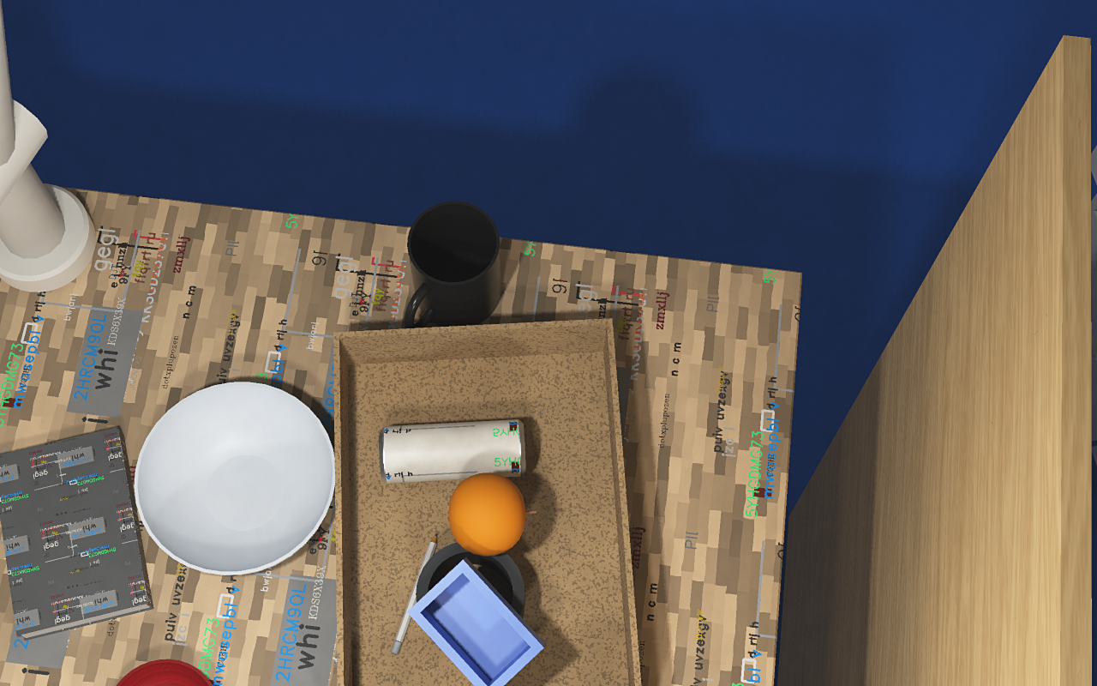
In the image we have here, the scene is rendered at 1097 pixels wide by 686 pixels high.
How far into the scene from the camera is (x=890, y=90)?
2726mm

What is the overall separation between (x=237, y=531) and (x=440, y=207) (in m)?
0.356

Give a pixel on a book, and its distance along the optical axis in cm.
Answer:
(72, 534), 147.8 cm

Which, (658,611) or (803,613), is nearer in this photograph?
(658,611)

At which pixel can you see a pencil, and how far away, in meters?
[412, 600], 1.475 meters

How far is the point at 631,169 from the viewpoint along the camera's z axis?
8.748 feet

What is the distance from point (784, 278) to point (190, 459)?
60.4 centimetres

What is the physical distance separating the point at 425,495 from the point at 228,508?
18.4 cm

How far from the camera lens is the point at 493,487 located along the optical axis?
55.31 inches

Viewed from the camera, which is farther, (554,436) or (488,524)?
(554,436)

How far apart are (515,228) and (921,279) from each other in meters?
0.661

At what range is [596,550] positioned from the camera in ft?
4.924

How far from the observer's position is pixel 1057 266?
3.742 feet

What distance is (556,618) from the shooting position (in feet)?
4.846

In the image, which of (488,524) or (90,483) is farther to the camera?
(90,483)

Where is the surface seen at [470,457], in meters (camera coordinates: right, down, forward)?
(-0.071, 0.105, 1.481)

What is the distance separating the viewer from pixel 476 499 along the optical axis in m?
1.398

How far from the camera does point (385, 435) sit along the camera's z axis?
1.486 metres

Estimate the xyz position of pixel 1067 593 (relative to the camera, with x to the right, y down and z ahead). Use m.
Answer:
(0.335, 0.162, 1.043)
